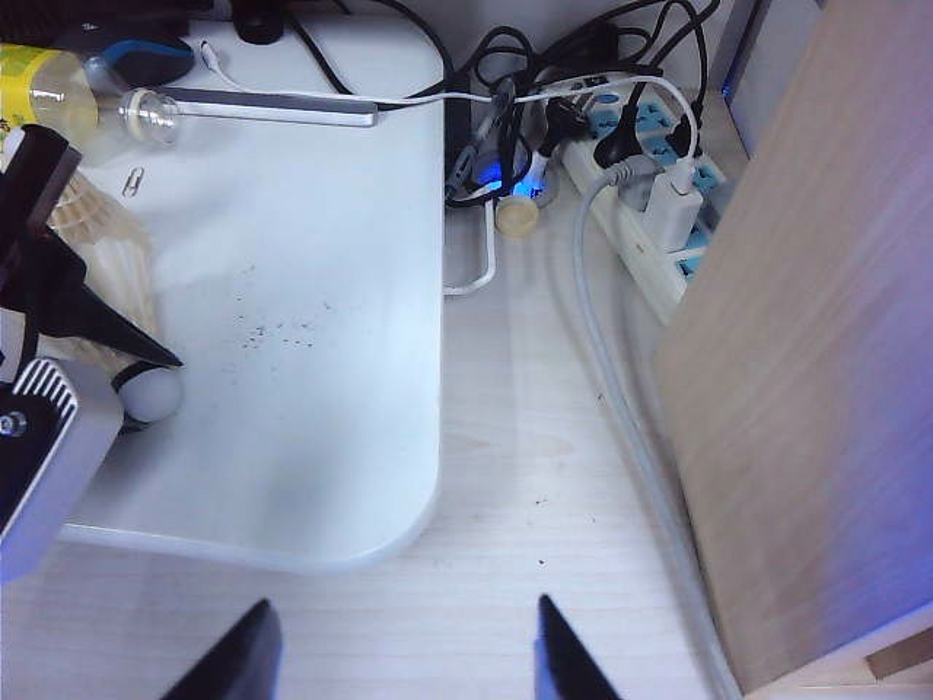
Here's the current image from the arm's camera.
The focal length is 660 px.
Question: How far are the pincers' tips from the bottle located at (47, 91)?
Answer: 16.9 in

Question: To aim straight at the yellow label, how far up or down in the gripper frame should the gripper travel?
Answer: Up: 0.8 in

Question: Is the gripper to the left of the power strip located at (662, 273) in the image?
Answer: Yes

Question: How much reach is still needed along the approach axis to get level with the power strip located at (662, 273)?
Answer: 13.4 in

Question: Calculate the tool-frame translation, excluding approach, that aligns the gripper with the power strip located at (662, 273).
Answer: Right: 5.0 in, down: 4.2 in

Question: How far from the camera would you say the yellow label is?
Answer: 15.4 in

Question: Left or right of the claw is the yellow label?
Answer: Left

